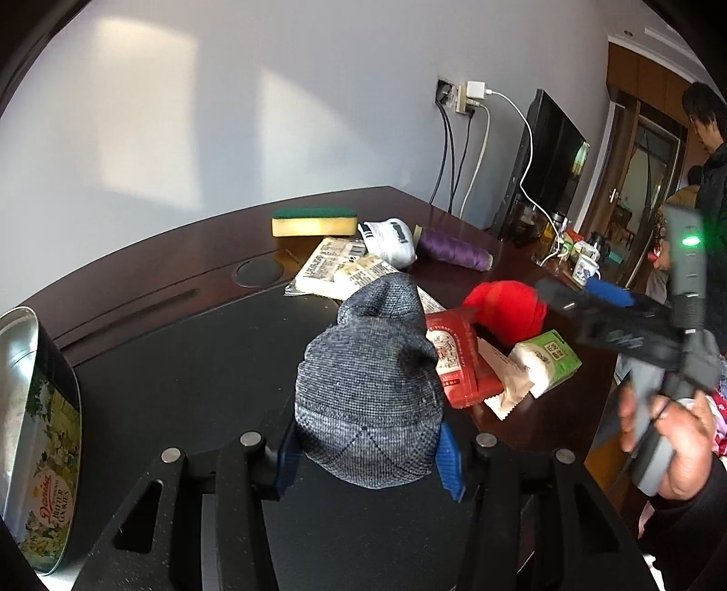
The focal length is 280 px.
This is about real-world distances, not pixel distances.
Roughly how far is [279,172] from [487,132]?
696mm

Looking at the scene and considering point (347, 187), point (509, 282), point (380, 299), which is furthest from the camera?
point (347, 187)

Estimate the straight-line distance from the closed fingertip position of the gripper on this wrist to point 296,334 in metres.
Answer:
0.122

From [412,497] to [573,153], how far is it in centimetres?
131.6

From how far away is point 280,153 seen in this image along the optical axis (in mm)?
426

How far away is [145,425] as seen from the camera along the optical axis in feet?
0.476

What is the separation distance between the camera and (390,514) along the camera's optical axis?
133mm

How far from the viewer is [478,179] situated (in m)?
0.832

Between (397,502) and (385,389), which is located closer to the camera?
(385,389)

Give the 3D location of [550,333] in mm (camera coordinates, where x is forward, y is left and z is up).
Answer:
(232, -181, -21)

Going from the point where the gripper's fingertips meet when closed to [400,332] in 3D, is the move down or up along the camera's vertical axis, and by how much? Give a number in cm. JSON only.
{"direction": "up", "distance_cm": 2.8}

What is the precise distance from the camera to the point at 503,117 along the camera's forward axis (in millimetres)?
712

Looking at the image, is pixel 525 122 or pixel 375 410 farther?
pixel 525 122

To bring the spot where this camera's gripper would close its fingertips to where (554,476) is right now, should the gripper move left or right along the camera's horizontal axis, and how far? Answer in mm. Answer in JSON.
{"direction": "right", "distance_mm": 54}

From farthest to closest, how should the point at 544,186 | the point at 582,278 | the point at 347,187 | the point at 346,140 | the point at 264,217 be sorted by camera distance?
the point at 582,278
the point at 544,186
the point at 347,187
the point at 346,140
the point at 264,217

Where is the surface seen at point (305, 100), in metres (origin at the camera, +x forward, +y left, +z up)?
(0.383, 0.107, 0.377)

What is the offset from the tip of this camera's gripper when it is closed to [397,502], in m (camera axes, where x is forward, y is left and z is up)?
(0.008, -0.019, -0.079)

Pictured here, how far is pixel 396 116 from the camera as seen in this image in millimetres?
511

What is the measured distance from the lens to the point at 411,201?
0.557 m

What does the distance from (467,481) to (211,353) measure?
0.700 feet

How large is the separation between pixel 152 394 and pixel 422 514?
0.697 feet

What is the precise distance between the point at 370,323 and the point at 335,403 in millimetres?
32

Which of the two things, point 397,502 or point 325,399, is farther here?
point 397,502

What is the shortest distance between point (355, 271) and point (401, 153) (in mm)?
489

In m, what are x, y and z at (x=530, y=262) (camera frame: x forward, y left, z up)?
(0.409, -0.279, 0.084)

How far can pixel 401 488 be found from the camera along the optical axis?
0.146 metres

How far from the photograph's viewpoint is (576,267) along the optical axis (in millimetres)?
834
